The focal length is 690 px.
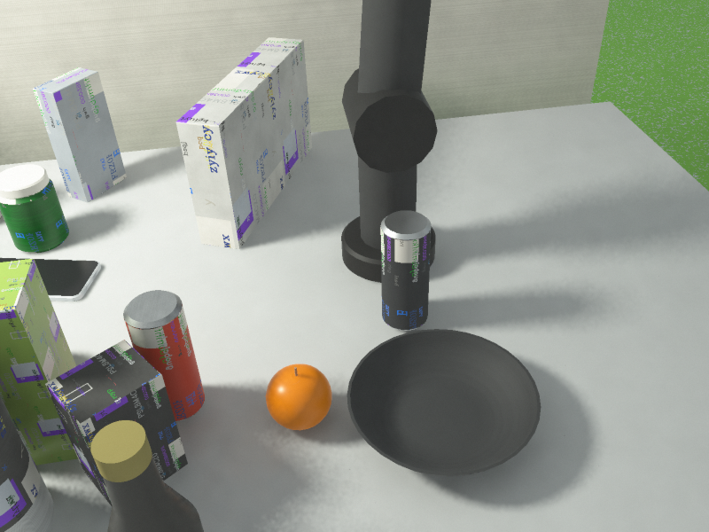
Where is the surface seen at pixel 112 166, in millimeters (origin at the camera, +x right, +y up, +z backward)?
(-370, 153, -1057)

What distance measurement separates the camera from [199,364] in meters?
0.757

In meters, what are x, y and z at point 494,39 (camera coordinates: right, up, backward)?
(0.252, 0.407, -1.240)

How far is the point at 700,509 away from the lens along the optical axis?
597 mm

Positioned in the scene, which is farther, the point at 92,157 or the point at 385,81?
the point at 92,157

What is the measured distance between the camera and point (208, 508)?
614mm

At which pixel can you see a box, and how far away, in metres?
(113, 399), 0.558 metres

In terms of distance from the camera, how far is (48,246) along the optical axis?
92.9 centimetres

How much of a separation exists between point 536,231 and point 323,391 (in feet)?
1.390

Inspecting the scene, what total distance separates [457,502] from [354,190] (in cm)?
54.2

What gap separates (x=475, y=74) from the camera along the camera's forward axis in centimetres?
127.5

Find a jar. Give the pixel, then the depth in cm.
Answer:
[32, 209], 89.2 cm

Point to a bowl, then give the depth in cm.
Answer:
(443, 402), 69.7 cm

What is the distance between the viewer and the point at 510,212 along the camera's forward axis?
3.195 ft

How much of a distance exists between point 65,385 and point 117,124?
2.494ft

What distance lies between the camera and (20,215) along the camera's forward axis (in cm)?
89.1

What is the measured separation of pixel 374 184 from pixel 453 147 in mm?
372

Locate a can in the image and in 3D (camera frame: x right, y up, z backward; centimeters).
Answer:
(167, 348), at (-17.1, -7.5, -63.1)

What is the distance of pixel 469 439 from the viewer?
659 millimetres

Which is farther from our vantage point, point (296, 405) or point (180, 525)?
point (296, 405)

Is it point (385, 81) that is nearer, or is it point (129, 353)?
point (129, 353)
